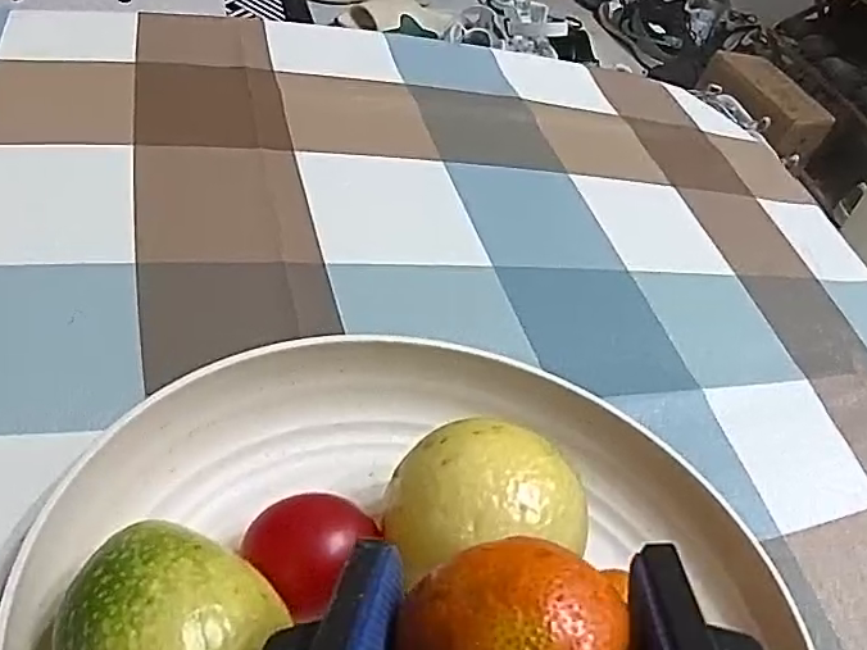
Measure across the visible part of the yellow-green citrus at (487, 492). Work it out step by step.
Real span ≈ 4.4 cm
Opposite edges: (382, 511), (579, 477)
Apparent span = √((579 - 382)² + (511 - 477)²) = 200 px
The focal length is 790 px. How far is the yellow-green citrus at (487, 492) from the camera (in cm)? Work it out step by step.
Distance from the camera = focal length · real span / apparent span = 790 · 4.4 / 200 = 17.4 cm
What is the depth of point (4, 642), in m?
0.120
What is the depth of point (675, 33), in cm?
171.6
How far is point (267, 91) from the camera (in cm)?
32.2
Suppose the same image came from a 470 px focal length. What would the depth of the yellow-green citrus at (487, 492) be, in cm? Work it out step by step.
Distance from the camera = focal length · real span / apparent span = 470 · 4.4 / 200 = 10.3 cm
